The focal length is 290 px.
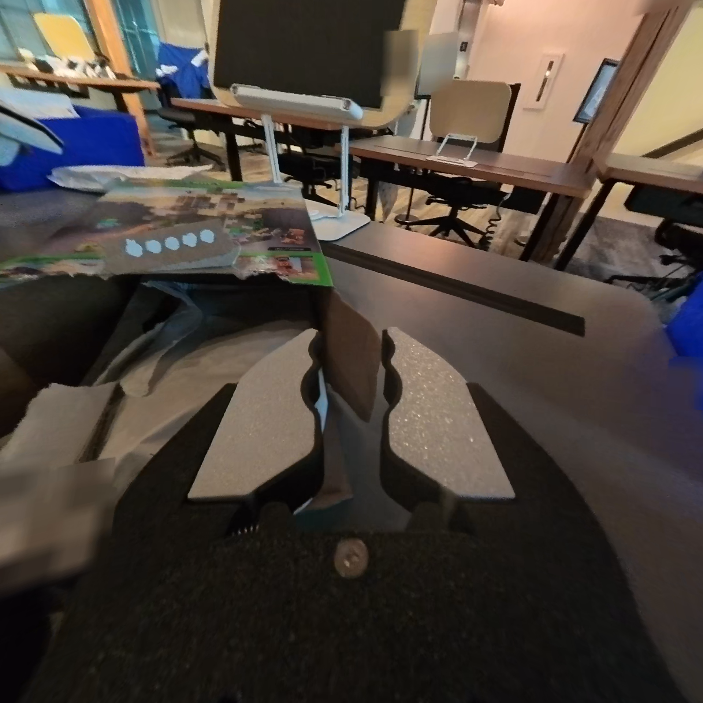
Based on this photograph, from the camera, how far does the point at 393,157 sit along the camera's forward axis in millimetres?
1477

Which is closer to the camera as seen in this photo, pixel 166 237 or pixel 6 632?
pixel 6 632

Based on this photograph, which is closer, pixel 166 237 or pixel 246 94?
pixel 166 237

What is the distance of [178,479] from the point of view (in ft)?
0.217

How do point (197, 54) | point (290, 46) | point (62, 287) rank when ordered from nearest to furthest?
point (62, 287)
point (290, 46)
point (197, 54)

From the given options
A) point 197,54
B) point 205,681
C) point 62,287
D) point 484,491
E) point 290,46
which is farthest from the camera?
point 197,54

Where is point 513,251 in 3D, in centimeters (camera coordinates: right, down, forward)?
(133.4, -82.3, 242.4)

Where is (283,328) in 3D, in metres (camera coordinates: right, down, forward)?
(-0.050, -0.017, 0.219)

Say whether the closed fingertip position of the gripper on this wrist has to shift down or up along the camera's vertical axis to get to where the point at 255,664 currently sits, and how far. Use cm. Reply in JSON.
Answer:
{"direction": "down", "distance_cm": 5.0}

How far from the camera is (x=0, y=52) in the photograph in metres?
4.772

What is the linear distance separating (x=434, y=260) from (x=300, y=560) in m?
0.465

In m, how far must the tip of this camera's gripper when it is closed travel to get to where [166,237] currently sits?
0.126

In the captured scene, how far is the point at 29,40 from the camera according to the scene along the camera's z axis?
4.852m

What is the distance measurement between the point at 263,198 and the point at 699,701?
1.447 feet

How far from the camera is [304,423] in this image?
8.0 cm

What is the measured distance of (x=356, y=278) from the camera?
39.2 cm

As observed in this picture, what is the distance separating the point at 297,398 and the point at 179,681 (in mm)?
58

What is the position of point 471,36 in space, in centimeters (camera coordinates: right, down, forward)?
(185.4, -487.1, 456.0)

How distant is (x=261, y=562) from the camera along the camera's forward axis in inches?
1.92

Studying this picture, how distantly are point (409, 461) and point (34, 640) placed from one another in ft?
0.583

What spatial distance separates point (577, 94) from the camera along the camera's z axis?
469.4cm

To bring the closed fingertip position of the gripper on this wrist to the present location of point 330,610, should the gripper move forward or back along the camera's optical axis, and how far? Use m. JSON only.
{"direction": "back", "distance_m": 0.100}

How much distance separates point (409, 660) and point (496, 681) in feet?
0.036

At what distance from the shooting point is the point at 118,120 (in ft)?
2.008

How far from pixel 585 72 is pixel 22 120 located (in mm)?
7029

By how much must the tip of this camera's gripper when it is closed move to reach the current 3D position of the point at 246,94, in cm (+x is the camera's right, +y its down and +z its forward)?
(-15.5, -37.3, 29.3)
